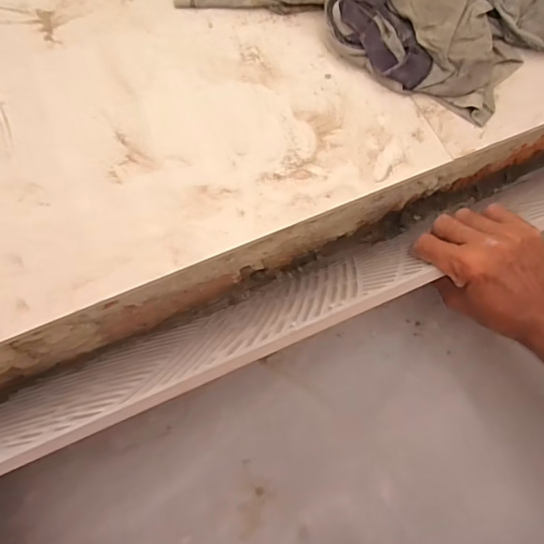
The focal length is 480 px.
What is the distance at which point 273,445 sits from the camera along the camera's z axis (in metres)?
0.474

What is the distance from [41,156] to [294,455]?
1.142ft

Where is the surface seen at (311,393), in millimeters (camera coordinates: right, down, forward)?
(40, 115, 485)

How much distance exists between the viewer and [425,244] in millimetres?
412

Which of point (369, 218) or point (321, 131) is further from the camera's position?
point (369, 218)

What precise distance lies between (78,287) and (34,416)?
0.126m

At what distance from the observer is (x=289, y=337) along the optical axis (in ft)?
1.294

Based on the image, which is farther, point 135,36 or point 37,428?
point 135,36

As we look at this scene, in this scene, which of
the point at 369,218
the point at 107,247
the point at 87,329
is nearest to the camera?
the point at 107,247

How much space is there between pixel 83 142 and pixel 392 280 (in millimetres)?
292

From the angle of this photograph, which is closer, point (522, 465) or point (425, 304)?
point (522, 465)

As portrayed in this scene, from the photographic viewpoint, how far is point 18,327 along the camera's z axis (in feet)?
1.222

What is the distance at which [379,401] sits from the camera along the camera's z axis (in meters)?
0.478

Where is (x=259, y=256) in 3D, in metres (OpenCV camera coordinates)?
(-0.010, -0.017, 0.454)

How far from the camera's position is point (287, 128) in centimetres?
42.1

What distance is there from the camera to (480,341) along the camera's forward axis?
0.495 m

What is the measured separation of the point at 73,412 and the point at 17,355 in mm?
77

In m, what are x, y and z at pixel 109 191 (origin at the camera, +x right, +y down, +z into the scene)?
(-0.132, -0.068, 0.405)

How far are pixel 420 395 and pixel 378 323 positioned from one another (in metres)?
0.079

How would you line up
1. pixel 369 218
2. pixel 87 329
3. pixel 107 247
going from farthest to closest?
pixel 369 218, pixel 87 329, pixel 107 247

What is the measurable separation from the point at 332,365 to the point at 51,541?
28.1 centimetres

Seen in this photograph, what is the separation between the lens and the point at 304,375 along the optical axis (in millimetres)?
490

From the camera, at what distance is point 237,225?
391 millimetres
